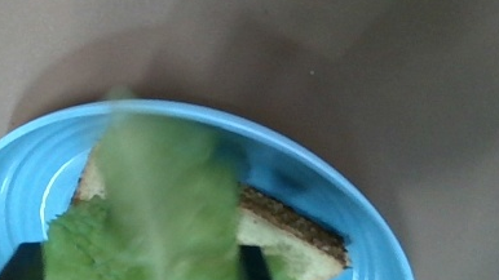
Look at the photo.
> Swinging the camera right or left would put the blue plate @ [5, 203] closer to the centre of view. Which is it?
left
> Which side of the image centre is crowded by the crinkled green lettuce leaf @ [160, 266], left or right?
left
